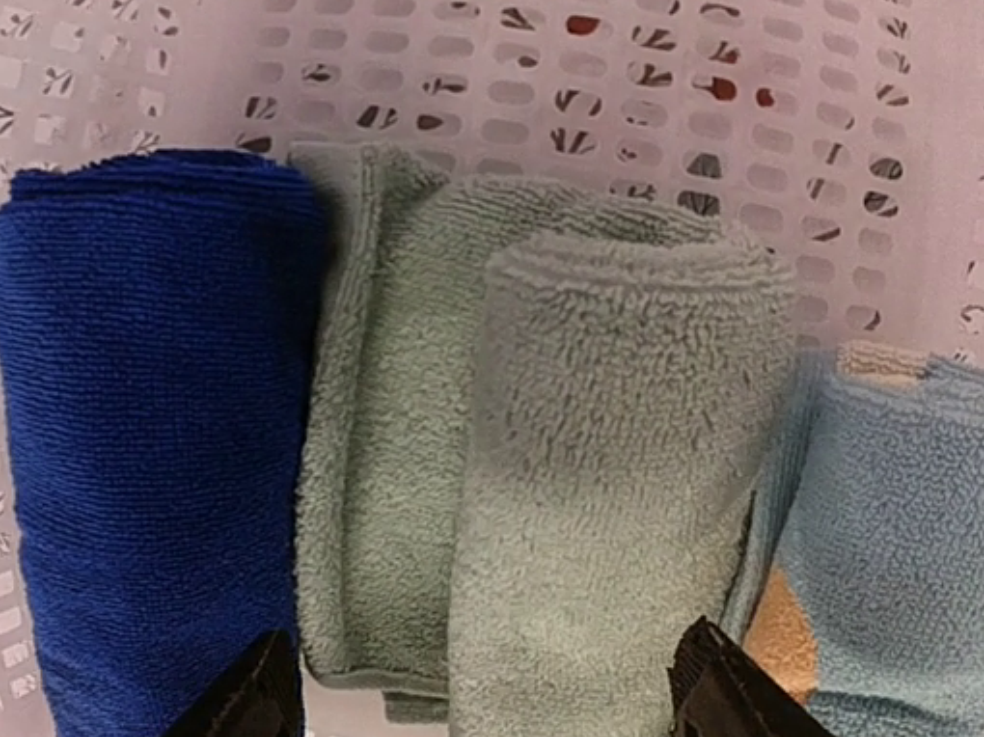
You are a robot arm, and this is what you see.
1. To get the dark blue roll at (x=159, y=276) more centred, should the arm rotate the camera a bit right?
No
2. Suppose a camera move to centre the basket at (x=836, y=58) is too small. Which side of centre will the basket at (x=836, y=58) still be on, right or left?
Right
